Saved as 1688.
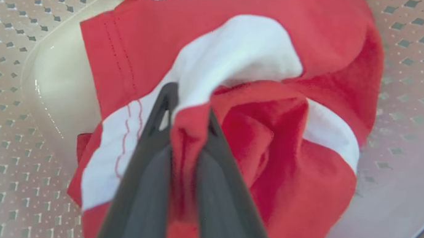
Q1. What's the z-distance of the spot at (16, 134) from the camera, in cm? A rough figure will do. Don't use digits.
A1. twenty centimetres

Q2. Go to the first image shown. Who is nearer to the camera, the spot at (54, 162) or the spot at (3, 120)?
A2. the spot at (3, 120)

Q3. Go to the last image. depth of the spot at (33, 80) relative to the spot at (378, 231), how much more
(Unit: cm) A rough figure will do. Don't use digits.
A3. five centimetres

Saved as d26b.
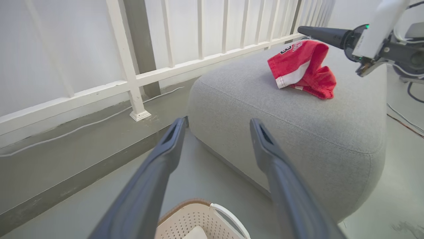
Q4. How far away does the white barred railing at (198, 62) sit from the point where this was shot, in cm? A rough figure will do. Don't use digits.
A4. eighty-five centimetres

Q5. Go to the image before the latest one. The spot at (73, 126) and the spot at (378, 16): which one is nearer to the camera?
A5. the spot at (378, 16)

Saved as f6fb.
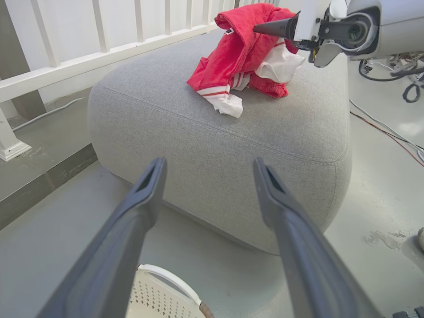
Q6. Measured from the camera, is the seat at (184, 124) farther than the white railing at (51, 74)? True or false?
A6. false

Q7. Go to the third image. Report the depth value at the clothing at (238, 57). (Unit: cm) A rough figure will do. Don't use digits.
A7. thirty-two centimetres

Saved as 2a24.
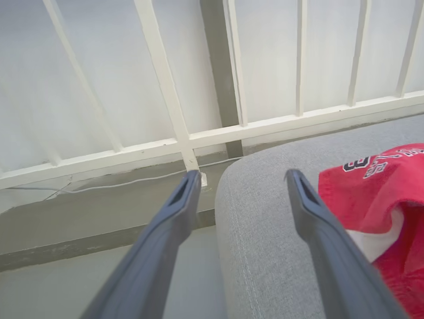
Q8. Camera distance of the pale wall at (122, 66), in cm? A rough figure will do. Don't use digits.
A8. seventy-nine centimetres

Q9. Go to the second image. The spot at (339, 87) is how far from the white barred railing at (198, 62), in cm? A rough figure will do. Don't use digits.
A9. sixty-two centimetres

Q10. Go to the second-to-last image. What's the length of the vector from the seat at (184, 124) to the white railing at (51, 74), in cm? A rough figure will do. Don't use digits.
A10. forty-nine centimetres

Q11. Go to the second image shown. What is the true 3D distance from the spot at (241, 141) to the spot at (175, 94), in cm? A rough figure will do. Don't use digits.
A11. sixty centimetres

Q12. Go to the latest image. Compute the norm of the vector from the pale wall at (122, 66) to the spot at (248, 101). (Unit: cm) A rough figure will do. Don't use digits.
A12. forty-eight centimetres

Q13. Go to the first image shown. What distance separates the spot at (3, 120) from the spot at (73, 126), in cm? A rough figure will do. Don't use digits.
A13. five centimetres

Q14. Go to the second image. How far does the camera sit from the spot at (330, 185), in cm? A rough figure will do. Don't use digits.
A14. thirty-two centimetres

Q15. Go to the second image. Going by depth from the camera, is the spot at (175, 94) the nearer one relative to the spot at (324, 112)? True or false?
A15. false

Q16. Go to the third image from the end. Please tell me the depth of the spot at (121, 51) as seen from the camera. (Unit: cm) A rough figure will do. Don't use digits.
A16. fifty-six centimetres

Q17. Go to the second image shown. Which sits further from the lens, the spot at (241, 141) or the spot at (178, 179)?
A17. the spot at (178, 179)

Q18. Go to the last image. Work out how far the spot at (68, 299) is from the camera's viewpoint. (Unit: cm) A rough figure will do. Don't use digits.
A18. sixty centimetres

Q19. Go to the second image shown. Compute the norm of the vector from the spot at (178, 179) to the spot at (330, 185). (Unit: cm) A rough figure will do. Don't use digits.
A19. forty-five centimetres

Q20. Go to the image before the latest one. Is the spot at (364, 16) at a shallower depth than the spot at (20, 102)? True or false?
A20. true

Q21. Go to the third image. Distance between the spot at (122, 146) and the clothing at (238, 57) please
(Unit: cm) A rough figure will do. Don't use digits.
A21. twenty-eight centimetres

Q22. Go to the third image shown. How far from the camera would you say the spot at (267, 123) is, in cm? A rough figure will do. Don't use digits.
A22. thirty-five centimetres

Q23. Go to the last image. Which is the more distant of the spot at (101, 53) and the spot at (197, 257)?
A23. the spot at (101, 53)

